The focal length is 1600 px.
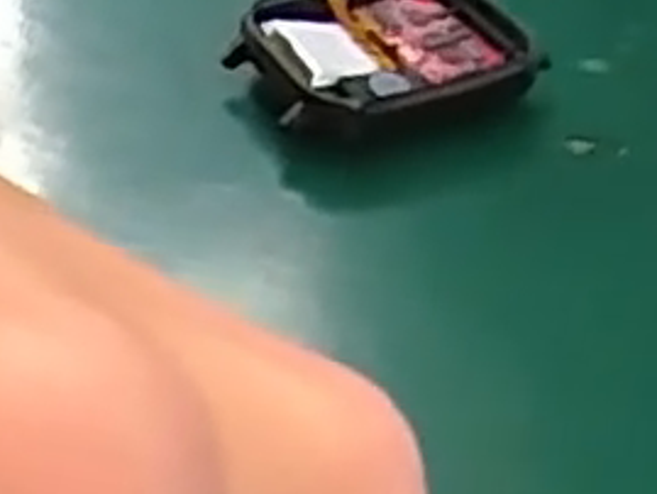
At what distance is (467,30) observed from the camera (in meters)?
0.27

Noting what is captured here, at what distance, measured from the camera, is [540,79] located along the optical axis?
0.27m

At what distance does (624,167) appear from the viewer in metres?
0.26

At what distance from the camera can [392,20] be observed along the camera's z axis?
0.27 metres

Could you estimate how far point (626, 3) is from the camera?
0.30 metres

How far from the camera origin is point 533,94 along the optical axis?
265 millimetres
